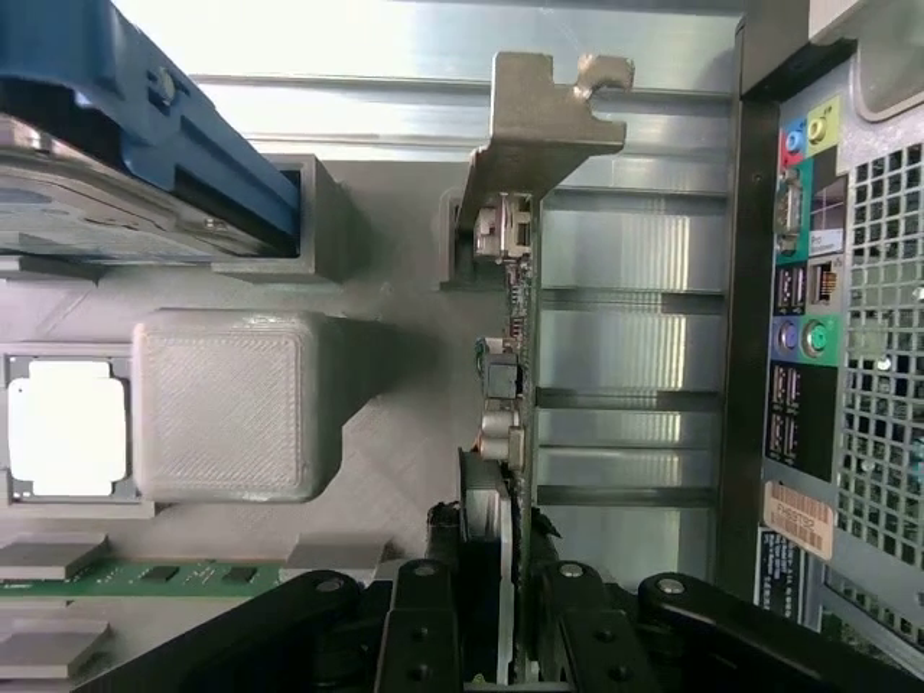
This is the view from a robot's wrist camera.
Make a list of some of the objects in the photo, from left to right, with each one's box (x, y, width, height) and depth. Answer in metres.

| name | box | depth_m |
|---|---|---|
| green RAM module | [0, 559, 280, 40] | 0.205 |
| blue hard drive caddy | [0, 0, 303, 257] | 0.072 |
| motherboard I/O panel | [765, 97, 82, 384] | 0.190 |

